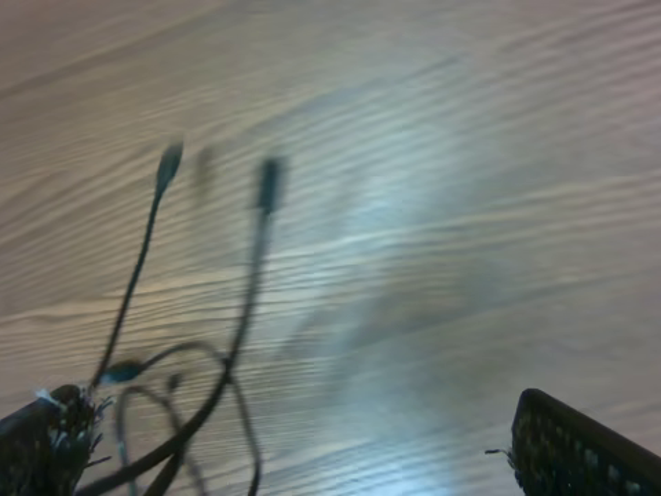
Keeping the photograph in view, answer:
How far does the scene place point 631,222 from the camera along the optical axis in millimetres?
338

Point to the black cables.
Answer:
[269, 175]

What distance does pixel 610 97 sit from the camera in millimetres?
338

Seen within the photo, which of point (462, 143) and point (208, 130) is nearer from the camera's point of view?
point (462, 143)

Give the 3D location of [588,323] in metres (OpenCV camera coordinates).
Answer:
(0.193, 0.056, 0.343)

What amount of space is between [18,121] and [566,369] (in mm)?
520

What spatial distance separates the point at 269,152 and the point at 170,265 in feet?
0.429

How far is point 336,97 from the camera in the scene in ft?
1.195

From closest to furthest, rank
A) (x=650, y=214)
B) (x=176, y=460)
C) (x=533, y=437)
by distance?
1. (x=533, y=437)
2. (x=650, y=214)
3. (x=176, y=460)

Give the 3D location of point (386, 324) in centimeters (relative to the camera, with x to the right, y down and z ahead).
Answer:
(4.4, 6.1, 36.2)

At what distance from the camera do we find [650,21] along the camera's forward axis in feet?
1.097

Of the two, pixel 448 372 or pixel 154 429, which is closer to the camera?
pixel 448 372

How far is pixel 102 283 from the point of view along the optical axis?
39.3 cm

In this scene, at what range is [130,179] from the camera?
38.8 centimetres

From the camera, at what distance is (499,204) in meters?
0.350

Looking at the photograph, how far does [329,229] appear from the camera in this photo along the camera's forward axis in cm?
36.6

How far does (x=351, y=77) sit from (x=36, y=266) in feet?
1.092
